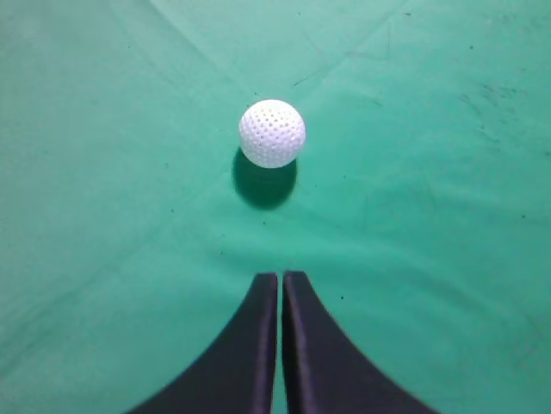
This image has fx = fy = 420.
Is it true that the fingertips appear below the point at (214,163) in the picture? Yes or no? Yes
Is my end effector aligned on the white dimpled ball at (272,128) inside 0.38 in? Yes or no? No
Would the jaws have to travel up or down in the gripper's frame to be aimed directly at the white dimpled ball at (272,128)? Up
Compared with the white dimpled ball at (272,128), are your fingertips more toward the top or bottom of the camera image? Bottom
